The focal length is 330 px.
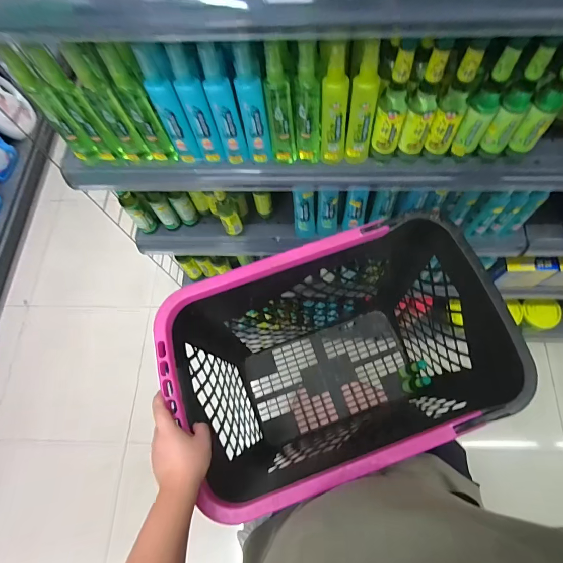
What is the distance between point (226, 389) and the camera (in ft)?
2.496

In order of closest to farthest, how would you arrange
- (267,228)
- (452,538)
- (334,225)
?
(452,538)
(334,225)
(267,228)

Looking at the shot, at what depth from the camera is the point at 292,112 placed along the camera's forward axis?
19.27 inches

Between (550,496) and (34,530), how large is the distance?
219.9 cm

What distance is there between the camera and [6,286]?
1.765 metres

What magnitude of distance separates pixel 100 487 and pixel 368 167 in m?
2.118

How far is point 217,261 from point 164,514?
0.643 m

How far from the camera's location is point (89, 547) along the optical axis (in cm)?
165.8

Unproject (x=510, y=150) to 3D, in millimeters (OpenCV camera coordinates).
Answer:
(347, -196, 493)

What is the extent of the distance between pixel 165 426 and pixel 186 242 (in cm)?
49.2

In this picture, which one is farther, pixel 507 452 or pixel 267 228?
pixel 507 452

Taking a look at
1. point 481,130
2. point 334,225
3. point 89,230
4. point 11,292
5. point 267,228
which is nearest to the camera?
point 481,130

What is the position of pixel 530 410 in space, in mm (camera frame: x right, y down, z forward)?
(1057, 547, 1295)

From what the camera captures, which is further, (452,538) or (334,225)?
(334,225)

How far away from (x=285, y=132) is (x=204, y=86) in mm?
119

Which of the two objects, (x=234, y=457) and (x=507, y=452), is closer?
(x=234, y=457)

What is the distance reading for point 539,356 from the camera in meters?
1.335

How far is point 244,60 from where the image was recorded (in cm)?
42.0

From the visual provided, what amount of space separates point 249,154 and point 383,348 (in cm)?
66.4

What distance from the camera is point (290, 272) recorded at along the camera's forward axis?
2.168ft

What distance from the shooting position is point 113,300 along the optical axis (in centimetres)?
210.1

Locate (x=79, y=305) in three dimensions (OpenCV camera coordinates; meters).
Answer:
(-1.117, 0.144, 1.943)

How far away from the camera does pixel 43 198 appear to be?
184.3 cm
